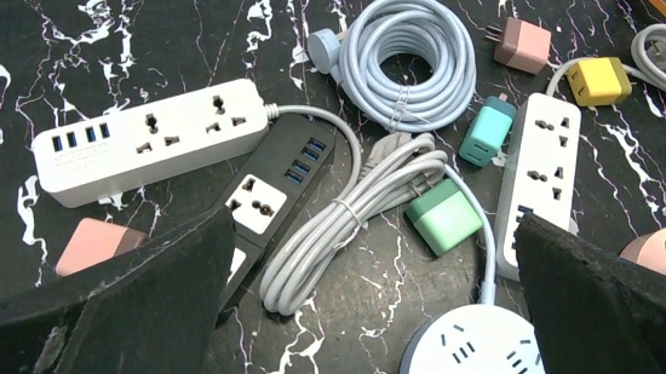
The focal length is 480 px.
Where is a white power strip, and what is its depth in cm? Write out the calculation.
Location: (90, 160)
Edge pixels: (39, 174), (266, 113)
Size in the image = √((266 - 39)² + (174 - 113)²) = 235 px
Real size ≈ 15.7 cm
Depth = focal length · real size / size in the image = 480 · 15.7 / 235 = 32.1 cm
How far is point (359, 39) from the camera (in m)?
0.378
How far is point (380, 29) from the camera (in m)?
0.375
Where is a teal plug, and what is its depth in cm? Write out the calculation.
Location: (491, 126)
Edge pixels: (472, 163), (505, 97)
Size in the image = √((505 - 472)² + (163 - 97)²) = 74 px
Real size ≈ 6.1 cm
Depth = focal length · real size / size in the image = 480 · 6.1 / 74 = 39.6 cm
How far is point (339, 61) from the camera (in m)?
0.385
